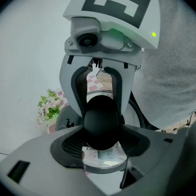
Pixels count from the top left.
Does the round black knob @ (101, 120) lie beyond 6 cm of the camera?
A) Yes
B) No
A

Does the spot at (52, 97) lie beyond 60 cm of the camera?
A) No
B) Yes
A

Does the spot at (50, 99) lie beyond 50 cm of the camera?
A) Yes
B) No
B

Does the spot at (95, 122) lie beyond 6.7 cm of the camera?
A) Yes
B) No
A

Does the spot at (117, 48) lie beyond 2 cm of the camera?
A) No
B) Yes
B

